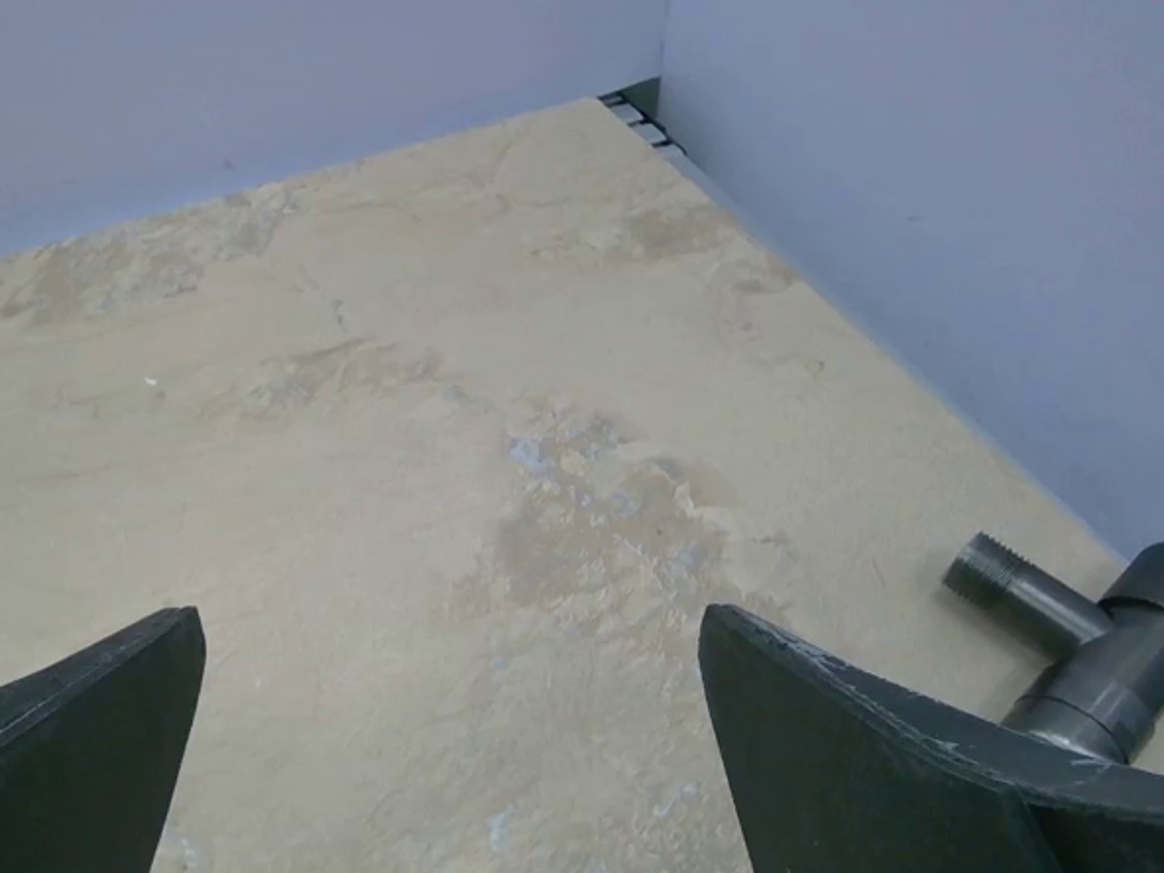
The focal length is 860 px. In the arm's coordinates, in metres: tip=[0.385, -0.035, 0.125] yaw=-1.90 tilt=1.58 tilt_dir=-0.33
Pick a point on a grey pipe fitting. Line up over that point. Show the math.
Grey pipe fitting: at (1123, 649)
Spot straight below the gripper: (502, 868)
Offset right in the image: about 0.170 m
Offset up in the image: about 0.040 m
Image right, in the arm's axes = (cos(yaw), sin(yaw)) = (cos(-1.90), sin(-1.90)) = (-0.323, -0.946)
Image up, in the arm's axes = (-sin(yaw), cos(yaw)) = (0.946, -0.323)
Move = offset right * image right + offset up * image up = 0.170 * (-0.323, -0.946) + 0.040 * (0.946, -0.323) = (-0.017, -0.174) m
Target = tip + move = (0.385, -0.035) + (-0.017, -0.174) = (0.368, -0.209) m
Length of the move = sqrt((-0.017)^2 + (-0.174)^2) = 0.175 m
Lined up to begin with (within 0.02 m)? 0.175 >= 0.02, so no
